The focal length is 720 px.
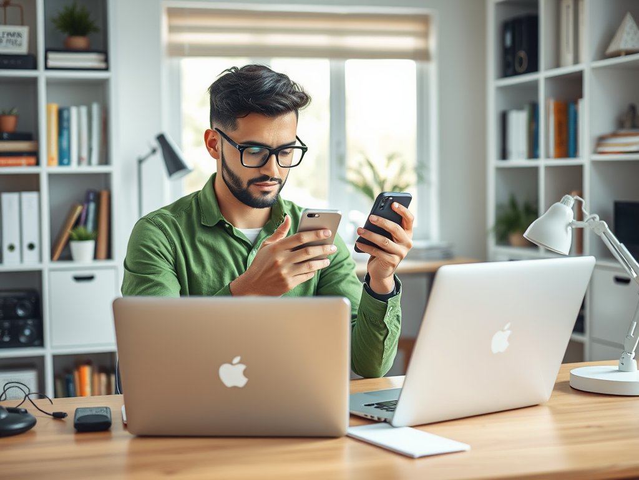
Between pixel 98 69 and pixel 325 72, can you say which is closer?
pixel 98 69

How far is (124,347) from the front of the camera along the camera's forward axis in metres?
1.17

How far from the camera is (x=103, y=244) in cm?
327

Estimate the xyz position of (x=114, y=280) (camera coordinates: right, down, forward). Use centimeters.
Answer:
(-92, 18, 324)

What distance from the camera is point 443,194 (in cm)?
412

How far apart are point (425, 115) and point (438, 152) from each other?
24 cm

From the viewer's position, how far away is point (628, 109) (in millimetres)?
3240

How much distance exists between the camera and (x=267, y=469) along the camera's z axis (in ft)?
3.54

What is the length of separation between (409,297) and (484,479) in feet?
9.86

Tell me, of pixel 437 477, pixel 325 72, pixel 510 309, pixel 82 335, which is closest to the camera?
pixel 437 477

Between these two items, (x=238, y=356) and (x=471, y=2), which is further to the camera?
(x=471, y=2)

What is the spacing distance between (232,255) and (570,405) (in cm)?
91

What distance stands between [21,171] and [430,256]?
6.60 feet

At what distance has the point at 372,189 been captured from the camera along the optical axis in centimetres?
382

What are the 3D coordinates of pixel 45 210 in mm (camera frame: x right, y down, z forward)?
(-1206, -131, 3180)

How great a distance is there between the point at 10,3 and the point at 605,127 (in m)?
2.80

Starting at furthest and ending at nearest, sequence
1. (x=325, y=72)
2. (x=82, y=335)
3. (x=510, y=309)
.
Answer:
(x=325, y=72), (x=82, y=335), (x=510, y=309)

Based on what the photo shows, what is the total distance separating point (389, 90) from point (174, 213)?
239 cm

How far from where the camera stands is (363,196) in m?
4.06

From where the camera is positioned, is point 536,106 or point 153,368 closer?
point 153,368

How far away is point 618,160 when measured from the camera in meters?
3.21

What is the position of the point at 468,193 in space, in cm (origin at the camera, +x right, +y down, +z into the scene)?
(86, -27, 415)

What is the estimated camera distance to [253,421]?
1.20 meters
